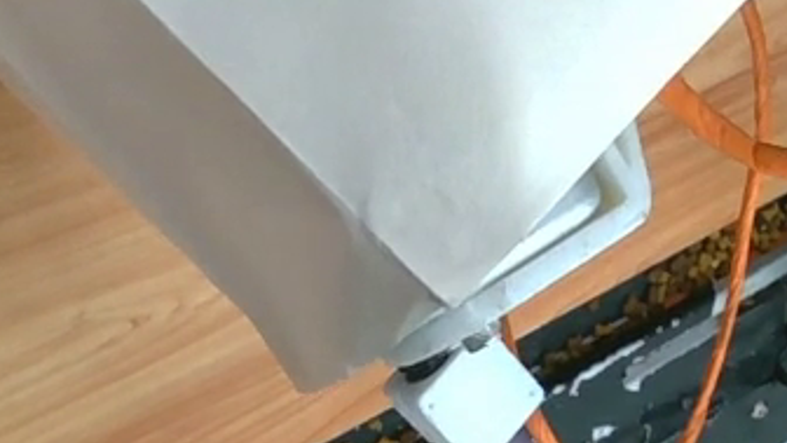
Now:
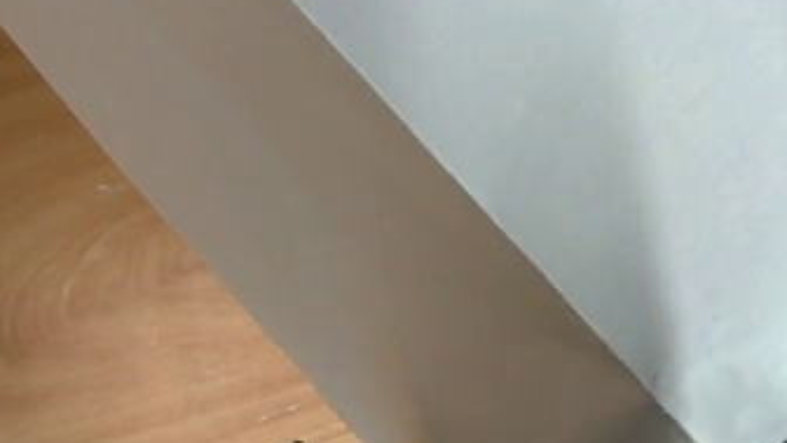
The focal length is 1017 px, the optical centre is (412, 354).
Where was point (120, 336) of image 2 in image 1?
[23, 104]
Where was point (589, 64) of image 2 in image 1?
out of view
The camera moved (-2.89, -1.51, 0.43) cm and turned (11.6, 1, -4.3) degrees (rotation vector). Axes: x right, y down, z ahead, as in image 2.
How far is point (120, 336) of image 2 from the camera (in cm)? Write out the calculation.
Match in image 1: (23, 104)
Lens distortion: small
Corrected for the turn = (23, 104) rotated by (-11.6, -1, 4.3) degrees = (27, 286)
Parallax in x = 27 - 120 = -93 px
Pixels from centre = 27 - 412 = -385 px
Depth = (focal length * move right - pixels from centre * move ahead) / parallax = (1017 * (-2.89) - (-385) * 0.43) / (-93) = (-2939.13 - (-165.55)) / (-93) = -2773.58 / (-93) = 29.8 cm
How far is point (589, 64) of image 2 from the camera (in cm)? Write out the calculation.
Match in image 1: out of view, so can't triangulate
Depth by eye ≈ 10.6 cm
